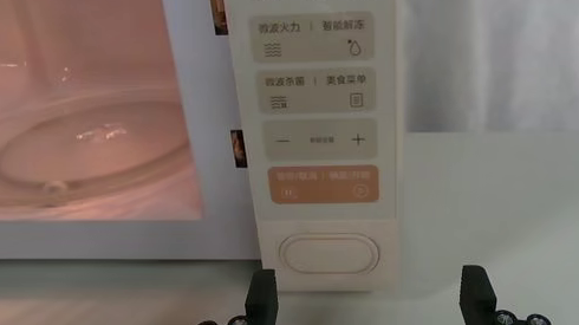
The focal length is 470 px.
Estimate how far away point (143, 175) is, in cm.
35.0
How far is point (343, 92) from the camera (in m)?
0.23
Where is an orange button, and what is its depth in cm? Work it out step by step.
Position in the image: (314, 183)
Opposite edges: (270, 185), (378, 183)
Apparent span = sqrt((378 - 270)**2 + (185 - 183)**2) = 108 px
Real span ~ 5.9 cm
Depth = focal length * real span / apparent span = 470 * 5.9 / 108 = 25.7 cm
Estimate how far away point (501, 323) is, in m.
0.14
